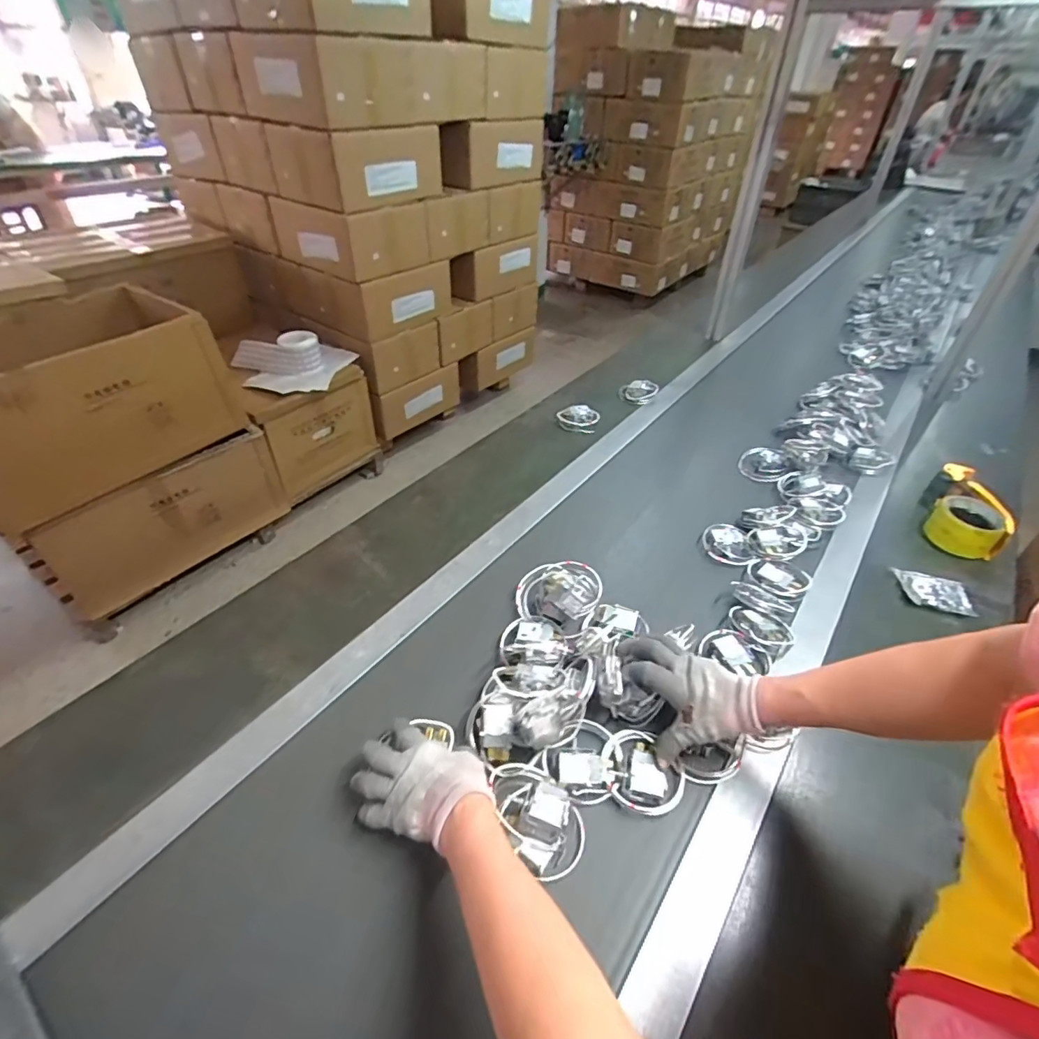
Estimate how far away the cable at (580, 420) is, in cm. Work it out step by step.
Endpoints: (555, 415), (599, 420)
Actual size ≈ 9.1 cm
Size in the image = √((599 − 555)² + (420 − 415)²) = 44 px
Focal length ≈ 520 px
Distance = focal length × actual size / size in the image = 520 × 9.1 / 44 = 107.5 cm
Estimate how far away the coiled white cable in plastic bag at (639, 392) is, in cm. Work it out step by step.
Endpoints: (618, 391), (659, 391)
Actual size ≈ 8.9 cm
Size in the image = 659 − 618 = 41 px
Distance = focal length × actual size / size in the image = 520 × 8.9 / 41 = 112.9 cm
